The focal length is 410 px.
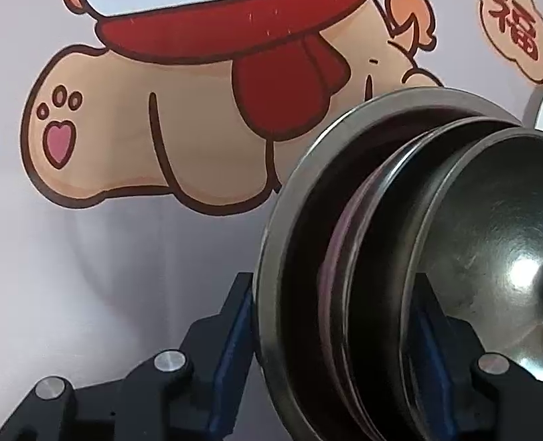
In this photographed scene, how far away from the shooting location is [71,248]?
0.152 meters

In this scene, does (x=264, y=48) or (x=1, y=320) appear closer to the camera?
(x=1, y=320)

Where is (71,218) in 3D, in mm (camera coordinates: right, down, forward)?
(-81, 1, 152)

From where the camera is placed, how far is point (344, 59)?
0.610 ft

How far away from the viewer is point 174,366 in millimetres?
82

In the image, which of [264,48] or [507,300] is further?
[264,48]

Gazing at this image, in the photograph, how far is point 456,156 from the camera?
10.1 centimetres

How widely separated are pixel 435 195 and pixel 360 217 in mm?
20

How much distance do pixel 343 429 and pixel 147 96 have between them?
0.475ft

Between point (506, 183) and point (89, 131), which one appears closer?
point (506, 183)

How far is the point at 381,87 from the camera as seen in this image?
0.625 feet

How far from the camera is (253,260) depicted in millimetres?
170

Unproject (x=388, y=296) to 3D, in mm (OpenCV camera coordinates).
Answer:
(28, 19, 97)

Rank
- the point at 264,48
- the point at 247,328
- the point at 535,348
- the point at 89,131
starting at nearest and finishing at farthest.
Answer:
1. the point at 247,328
2. the point at 535,348
3. the point at 89,131
4. the point at 264,48

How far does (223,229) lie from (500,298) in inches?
4.40

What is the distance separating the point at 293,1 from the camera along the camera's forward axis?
0.181m

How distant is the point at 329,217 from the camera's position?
0.119 metres

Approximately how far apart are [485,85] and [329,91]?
0.344ft

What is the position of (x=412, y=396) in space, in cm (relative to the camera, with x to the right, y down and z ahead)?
(3.5, 4.7, 9.6)

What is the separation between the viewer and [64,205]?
0.152 m

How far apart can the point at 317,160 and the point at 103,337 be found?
0.363ft

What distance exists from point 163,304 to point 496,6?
270mm

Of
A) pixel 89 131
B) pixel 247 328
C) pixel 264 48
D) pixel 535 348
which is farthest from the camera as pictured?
pixel 264 48
